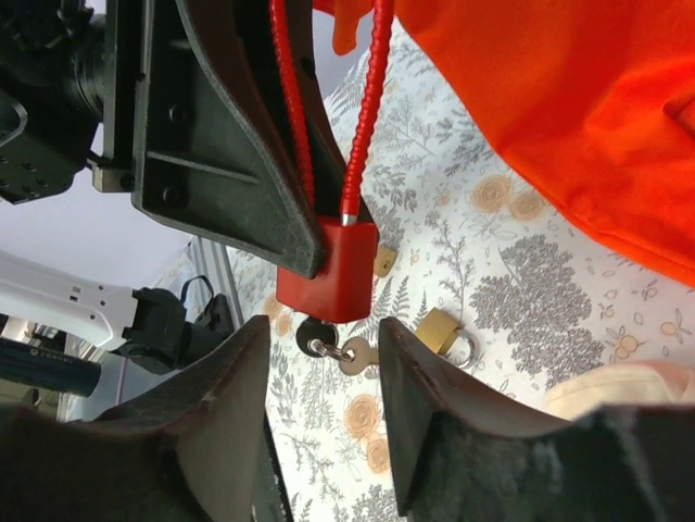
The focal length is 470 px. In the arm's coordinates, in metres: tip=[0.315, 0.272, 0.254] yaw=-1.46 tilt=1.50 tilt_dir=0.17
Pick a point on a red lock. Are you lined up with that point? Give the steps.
Red lock: pixel (330, 296)
Where the gripper would land if lowered straight down: (324, 324)
Offset right in the picture ≈ 0.008 m
Offset up in the picture ≈ 0.005 m
Picture right, in the arm's axes = (cos(yaw), sin(yaw)) = (cos(-1.46), sin(-1.46)) = (0.111, -0.994)
Picture up, in the arm's axes = (-sin(yaw), cos(yaw)) = (0.994, 0.111)
Move = offset right × picture right + offset up × picture up = 0.008 × (0.111, -0.994) + 0.005 × (0.994, 0.111) = (0.006, -0.007) m
Target = tip + move = (0.315, 0.272) + (0.006, -0.007) = (0.321, 0.265) m
Length of the move = √(0.006² + (-0.007)²) = 0.009 m
Lined up (within 0.02 m)? 0.009 < 0.02, so yes
